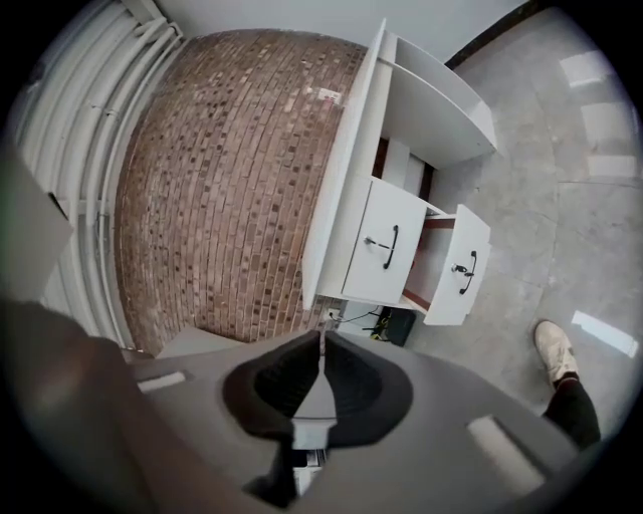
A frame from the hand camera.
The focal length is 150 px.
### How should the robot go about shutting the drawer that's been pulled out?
Push its front gently straight in.

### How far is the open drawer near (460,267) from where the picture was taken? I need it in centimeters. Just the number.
27.9

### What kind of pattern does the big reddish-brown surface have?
A brick pattern

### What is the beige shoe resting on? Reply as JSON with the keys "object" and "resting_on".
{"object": "beige shoe", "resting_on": "grey floor"}

